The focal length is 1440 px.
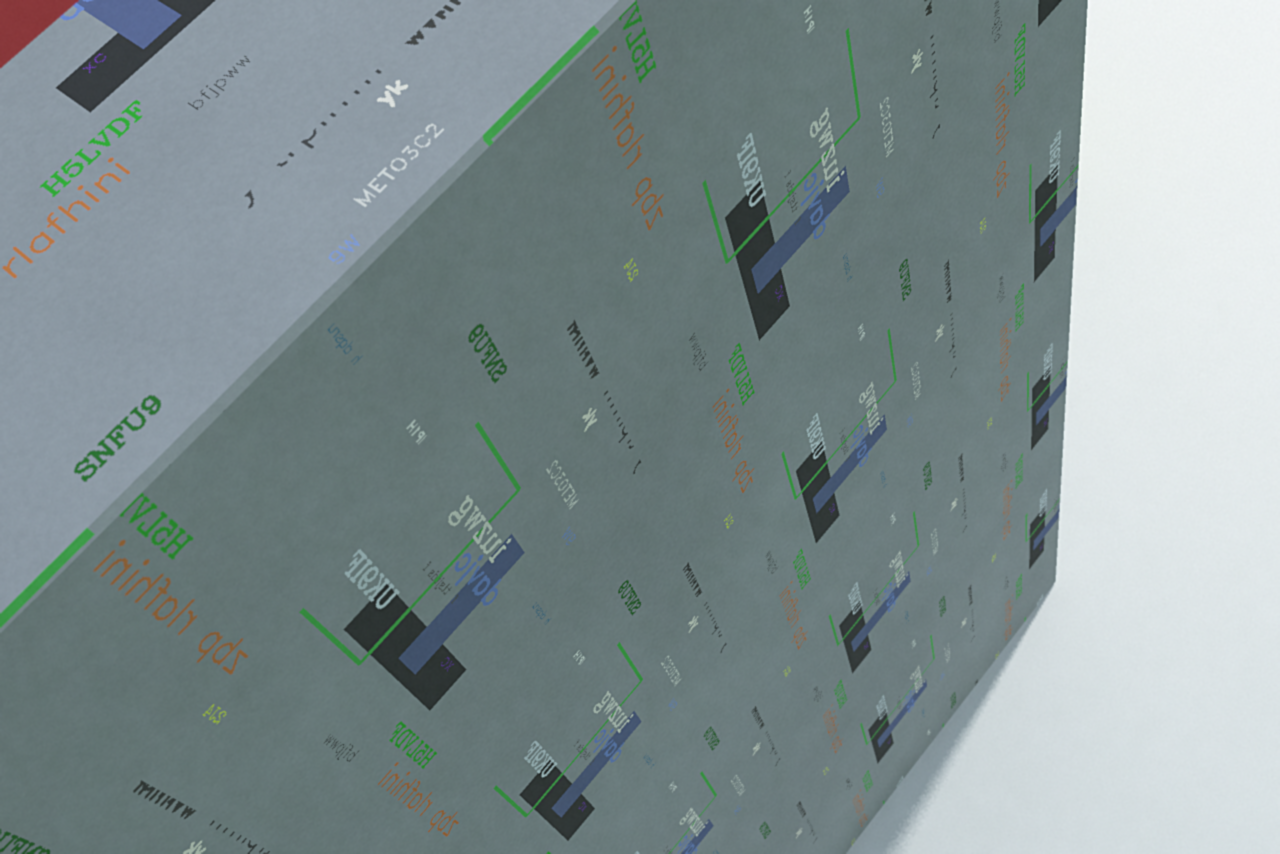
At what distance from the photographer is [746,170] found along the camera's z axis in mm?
172

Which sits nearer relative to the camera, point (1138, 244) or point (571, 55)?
point (571, 55)

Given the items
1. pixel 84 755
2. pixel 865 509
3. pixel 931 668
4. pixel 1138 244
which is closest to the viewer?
pixel 84 755

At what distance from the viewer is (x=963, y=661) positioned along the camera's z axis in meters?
0.375

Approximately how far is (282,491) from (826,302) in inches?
3.72

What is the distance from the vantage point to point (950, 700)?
386 mm

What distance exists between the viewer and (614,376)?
6.80 inches

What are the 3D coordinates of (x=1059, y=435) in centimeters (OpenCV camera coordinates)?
(9.7, 0.2, 33.4)

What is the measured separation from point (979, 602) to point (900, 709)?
0.109ft

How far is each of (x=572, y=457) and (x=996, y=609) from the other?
227 mm

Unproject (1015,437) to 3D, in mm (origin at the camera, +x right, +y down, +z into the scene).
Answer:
(81, 2, 309)

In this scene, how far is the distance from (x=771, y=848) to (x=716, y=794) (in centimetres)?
5.6

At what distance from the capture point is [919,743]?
38.5cm

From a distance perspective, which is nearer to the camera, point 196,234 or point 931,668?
point 196,234

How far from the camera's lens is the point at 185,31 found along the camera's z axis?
15.2 centimetres

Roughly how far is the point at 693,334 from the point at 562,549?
1.27 inches

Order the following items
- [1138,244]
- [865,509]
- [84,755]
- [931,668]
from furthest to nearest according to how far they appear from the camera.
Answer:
[1138,244]
[931,668]
[865,509]
[84,755]

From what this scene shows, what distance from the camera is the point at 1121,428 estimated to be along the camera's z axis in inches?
16.90

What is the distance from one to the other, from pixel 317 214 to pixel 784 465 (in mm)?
107

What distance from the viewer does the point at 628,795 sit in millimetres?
245

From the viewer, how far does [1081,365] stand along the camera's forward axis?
0.443 m

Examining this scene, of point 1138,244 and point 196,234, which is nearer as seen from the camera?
point 196,234

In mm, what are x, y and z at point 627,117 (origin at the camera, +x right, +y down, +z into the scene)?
(-1, -32, 149)
